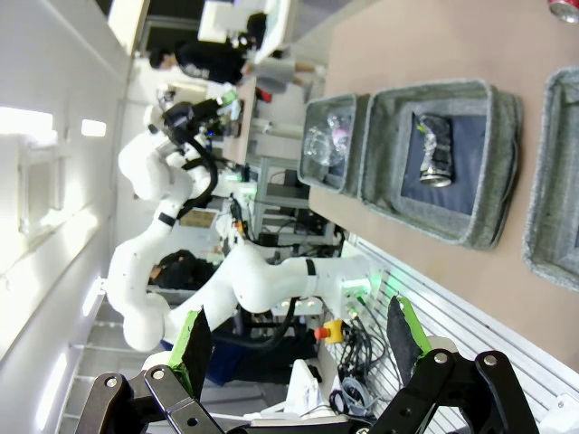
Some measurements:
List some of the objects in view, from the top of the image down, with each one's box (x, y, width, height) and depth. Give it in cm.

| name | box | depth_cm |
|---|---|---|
| gray fabric basket | [523, 67, 56, 224] | 29.9 |
| gray fabric basket | [358, 80, 164, 170] | 60.2 |
| gray fabric basket | [298, 94, 71, 103] | 66.8 |
| clear plastic bottle | [327, 108, 25, 51] | 79.4 |
| crushed black can | [418, 114, 34, 73] | 47.5 |

